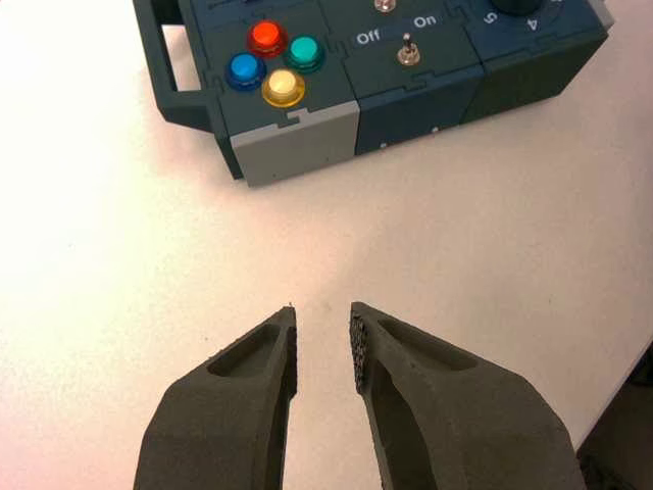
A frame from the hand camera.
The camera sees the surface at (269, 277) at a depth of 38.5 cm.
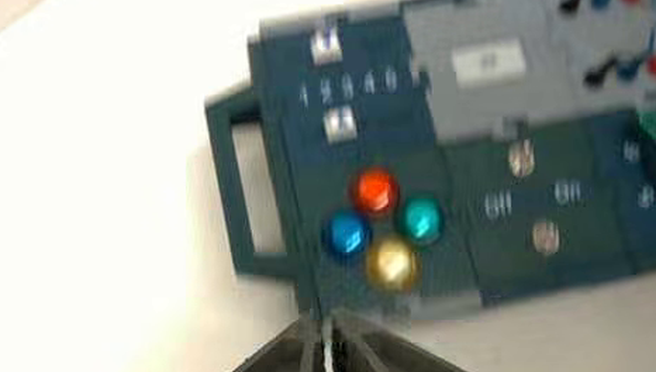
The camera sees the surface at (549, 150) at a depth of 41.2 cm.
